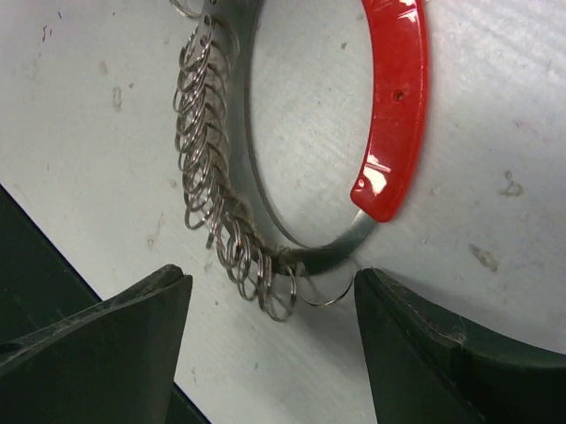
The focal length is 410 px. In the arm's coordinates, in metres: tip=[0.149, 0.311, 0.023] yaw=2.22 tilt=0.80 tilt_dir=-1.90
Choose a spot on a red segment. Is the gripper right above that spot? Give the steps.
Red segment: pixel (399, 27)
Where the gripper would land: (294, 260)
Offset right in the image ≈ 0.037 m
Offset up in the image ≈ 0.084 m
Image right, in the arm's axes = (cos(yaw), sin(yaw)) = (cos(2.22), sin(2.22)) = (-0.605, 0.797)
Image up, in the arm's axes = (-sin(yaw), cos(yaw)) = (-0.797, -0.605)
Move = offset right * image right + offset up * image up = 0.037 * (-0.605, 0.797) + 0.084 * (-0.797, -0.605) = (-0.089, -0.021) m
Goal = tip + move = (0.149, 0.311) + (-0.089, -0.021) = (0.060, 0.290) m
Distance to move = sqrt((-0.089)^2 + (-0.021)^2) = 0.091 m
Lined up (within 0.02 m)? 0.091 >= 0.02, so no
